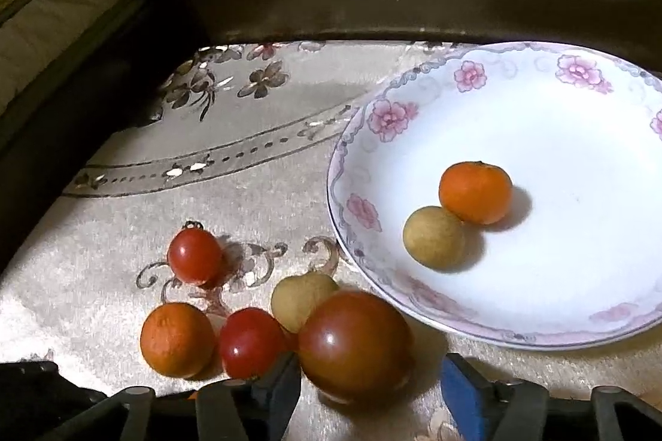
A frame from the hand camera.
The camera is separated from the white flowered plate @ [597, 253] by 6.6 in.
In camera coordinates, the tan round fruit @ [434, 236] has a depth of 6.6 in.
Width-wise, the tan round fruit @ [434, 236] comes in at 0.9 in.
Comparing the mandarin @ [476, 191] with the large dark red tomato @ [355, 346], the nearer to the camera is the large dark red tomato.
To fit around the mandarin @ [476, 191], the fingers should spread 1.2 in.
